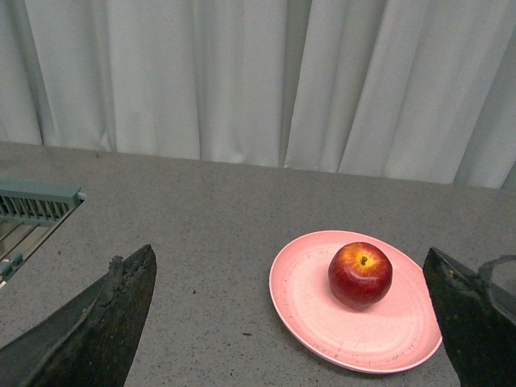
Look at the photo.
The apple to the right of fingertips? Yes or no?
yes
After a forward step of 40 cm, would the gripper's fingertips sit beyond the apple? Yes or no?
yes
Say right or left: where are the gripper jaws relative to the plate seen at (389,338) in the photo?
left
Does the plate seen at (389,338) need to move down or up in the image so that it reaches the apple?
up
